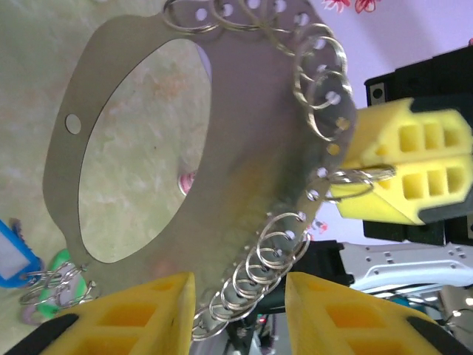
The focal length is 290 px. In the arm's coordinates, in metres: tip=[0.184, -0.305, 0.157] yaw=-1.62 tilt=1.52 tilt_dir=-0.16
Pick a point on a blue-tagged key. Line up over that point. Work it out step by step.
Blue-tagged key: pixel (18, 262)
Spot straight below the gripper: left of the image
Offset right in the image: about -0.007 m, ignoring height (the point only appears right of the landing spot because of the viewpoint)
Offset up in the image: about 0.042 m
Image right, in the arm's axes = (cos(yaw), sin(yaw)) = (cos(-1.62), sin(-1.62)) = (-0.049, -0.999)
Image up, in the arm's axes = (-sin(yaw), cos(yaw)) = (0.999, -0.049)
Move = offset right * image right + offset up * image up = -0.007 * (-0.049, -0.999) + 0.042 * (0.999, -0.049) = (0.042, 0.005) m
Target = tip + move = (0.184, -0.305) + (0.042, 0.005) = (0.226, -0.300) m
Distance to move = sqrt(0.042^2 + 0.005^2) = 0.042 m
Lined up already (within 0.02 m)? 0.042 >= 0.02, so no
